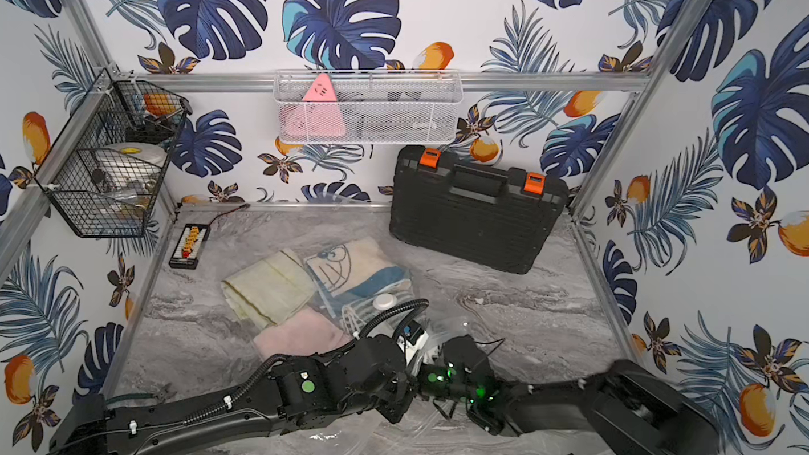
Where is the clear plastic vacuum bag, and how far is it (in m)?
(322, 296), 1.019 m
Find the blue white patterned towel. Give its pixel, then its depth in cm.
(359, 281), 103.5 cm
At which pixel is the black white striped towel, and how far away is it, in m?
(354, 316), 0.953 m
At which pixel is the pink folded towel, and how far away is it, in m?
(295, 336), 0.921 m
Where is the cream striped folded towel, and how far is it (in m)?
(276, 285), 1.029 m
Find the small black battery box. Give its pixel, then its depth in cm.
(186, 254), 110.7 cm
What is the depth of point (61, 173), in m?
0.74
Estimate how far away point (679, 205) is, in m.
0.88
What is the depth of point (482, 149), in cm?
111.2
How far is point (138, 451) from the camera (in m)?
0.42
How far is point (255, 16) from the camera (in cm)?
85.6
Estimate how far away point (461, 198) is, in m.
0.95
